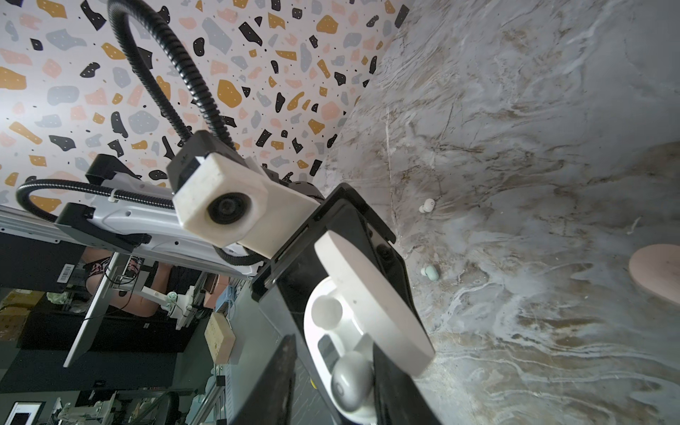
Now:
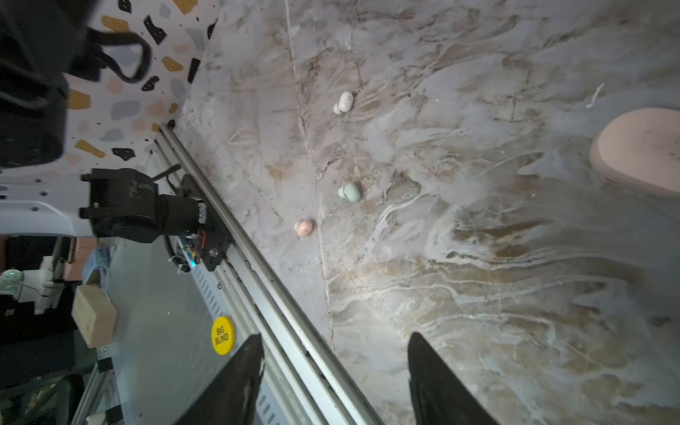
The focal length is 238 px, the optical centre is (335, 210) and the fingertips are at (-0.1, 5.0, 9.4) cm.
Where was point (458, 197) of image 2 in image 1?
[521, 289]
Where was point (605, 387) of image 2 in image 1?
out of view
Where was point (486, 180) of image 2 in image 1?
[544, 278]
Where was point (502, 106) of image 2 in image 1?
[555, 224]
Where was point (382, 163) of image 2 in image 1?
[457, 253]
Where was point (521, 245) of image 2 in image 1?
[578, 337]
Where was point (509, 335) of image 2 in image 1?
[571, 417]
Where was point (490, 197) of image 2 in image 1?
[548, 293]
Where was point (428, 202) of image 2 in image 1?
[495, 290]
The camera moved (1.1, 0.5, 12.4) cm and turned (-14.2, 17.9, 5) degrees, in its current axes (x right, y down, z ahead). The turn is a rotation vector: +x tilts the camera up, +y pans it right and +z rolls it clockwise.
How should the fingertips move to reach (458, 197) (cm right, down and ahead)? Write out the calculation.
In image 1: (521, 289)
Lens distortion: small
Without the rotation = (521, 289) rotated by (14.2, -17.9, -5) degrees = (420, 209)
Shift in x = 420 − 458 = -38 px
Pixels from centre = 420 − 335 = 85 px
Depth = (focal length × move right − pixels from centre × move ahead) / shift = (238 × 1.1 − 85 × 12.4) / (-38) = (261.8 − 1054) / (-38) = -792.2 / (-38) = 20.8 cm
Right of the camera = (x − centre x) × depth / focal length = (458 − 335) × 20.8 / 238 = 10.7 cm
Down from the camera = (y − centre y) × depth / focal length = (197 − 210) × 20.8 / 238 = -1.1 cm
From the fingertips = (right, down, depth) − fingertips = (10.7, -1.1, 20.8) − (-0.1, 5.0, 9.4) = (10.8, -6.1, 11.4) cm
Between the fingers? no
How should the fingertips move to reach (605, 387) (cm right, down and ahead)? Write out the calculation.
In image 1: out of view, so can't triangulate
Estimated depth ≈ 15.4 cm
Right of the camera ≈ 17.6 cm
Down from the camera ≈ 10.8 cm
From the fingertips = (right, down, depth) − fingertips = (17.6, 10.8, 15.4) − (-0.1, 5.0, 9.4) = (17.7, 5.8, 6.0) cm
Between the fingers? no
